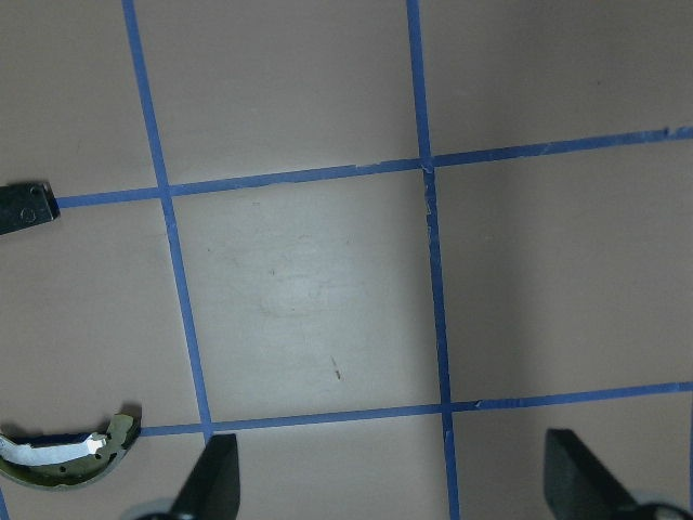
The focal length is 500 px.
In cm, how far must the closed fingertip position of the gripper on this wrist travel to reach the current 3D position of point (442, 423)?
36.1

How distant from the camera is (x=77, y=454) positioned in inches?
19.29

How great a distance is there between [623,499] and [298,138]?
38.6 cm

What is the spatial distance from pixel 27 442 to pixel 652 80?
676 millimetres

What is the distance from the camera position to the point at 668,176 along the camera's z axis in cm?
43.9

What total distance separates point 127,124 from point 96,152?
3.9cm

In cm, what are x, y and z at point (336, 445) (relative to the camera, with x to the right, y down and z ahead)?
(-1.3, 18.6, 50.7)

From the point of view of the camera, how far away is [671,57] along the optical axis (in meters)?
0.42

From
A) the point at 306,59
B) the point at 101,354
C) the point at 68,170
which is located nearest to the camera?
the point at 306,59

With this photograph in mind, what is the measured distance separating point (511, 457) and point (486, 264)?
0.20m

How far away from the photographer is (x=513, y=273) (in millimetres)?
463

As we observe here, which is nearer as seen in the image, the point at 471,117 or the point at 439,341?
the point at 471,117

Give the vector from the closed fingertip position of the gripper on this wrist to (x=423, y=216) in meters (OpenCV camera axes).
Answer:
(0.055, -0.099, 0.294)

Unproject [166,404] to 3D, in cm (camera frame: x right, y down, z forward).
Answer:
(-18.4, 14.3, 50.5)

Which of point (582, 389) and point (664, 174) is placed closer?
point (664, 174)

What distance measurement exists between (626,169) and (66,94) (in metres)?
0.50

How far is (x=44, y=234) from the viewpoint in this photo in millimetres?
471

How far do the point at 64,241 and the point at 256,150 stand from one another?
0.666 feet

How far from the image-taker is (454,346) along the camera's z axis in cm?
48.0

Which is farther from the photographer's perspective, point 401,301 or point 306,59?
point 401,301

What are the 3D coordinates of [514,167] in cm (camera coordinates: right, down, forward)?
(14.6, -8.3, 44.2)

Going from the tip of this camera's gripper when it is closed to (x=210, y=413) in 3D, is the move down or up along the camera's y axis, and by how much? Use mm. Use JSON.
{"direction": "down", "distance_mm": 95}

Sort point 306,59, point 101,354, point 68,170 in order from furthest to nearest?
point 101,354
point 68,170
point 306,59

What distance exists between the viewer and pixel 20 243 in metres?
0.47

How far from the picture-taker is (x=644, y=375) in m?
0.48

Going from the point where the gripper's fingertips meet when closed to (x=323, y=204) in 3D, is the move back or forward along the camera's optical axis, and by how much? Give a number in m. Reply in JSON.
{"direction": "forward", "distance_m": 0.295}

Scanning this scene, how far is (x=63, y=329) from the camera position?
49.1 cm
